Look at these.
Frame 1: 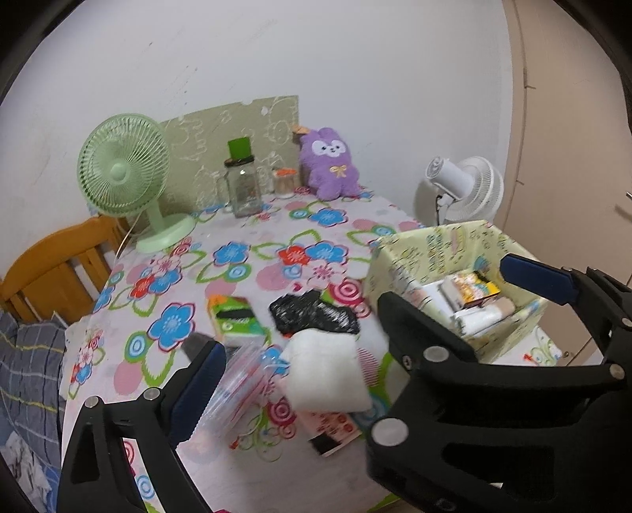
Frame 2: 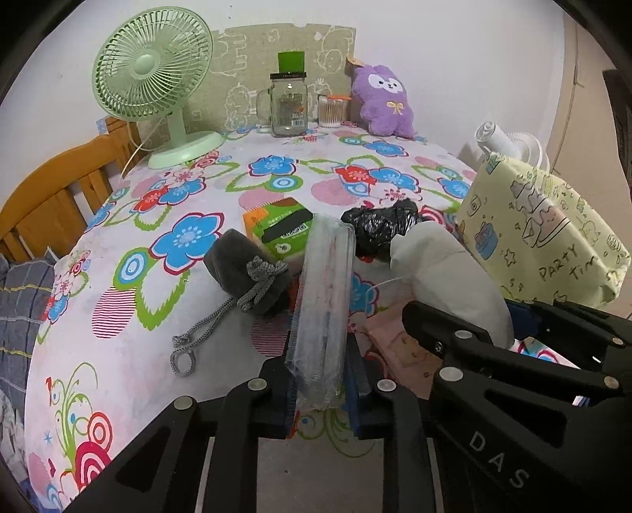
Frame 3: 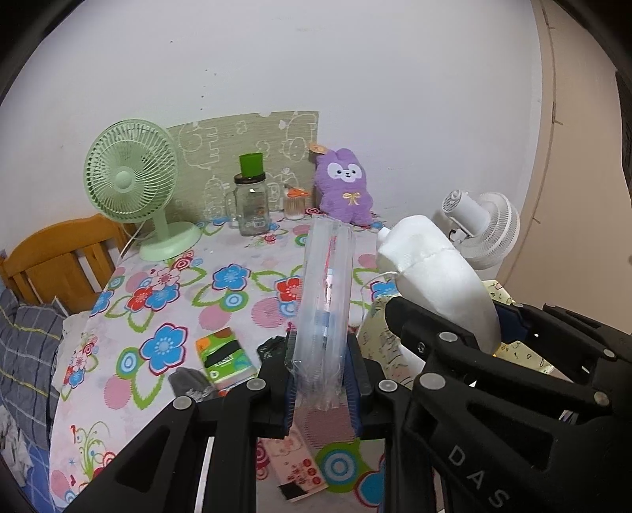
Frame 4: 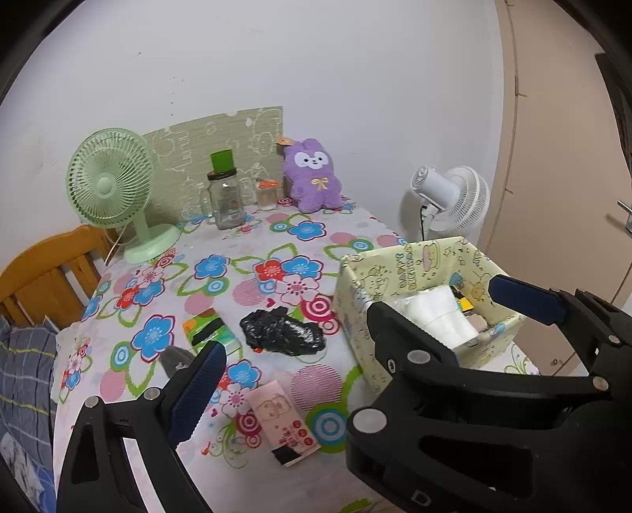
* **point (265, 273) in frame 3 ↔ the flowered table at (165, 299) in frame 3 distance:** 7.6 inches
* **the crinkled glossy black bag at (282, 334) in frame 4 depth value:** 10.9 inches
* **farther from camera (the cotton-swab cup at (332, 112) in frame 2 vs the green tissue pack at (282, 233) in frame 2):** the cotton-swab cup
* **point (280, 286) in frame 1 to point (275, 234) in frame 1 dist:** 6.4 inches
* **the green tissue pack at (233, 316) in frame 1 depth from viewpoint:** 10.3 inches
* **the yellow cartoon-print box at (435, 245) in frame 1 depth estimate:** 11.0 inches
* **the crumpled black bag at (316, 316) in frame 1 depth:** 10.6 inches
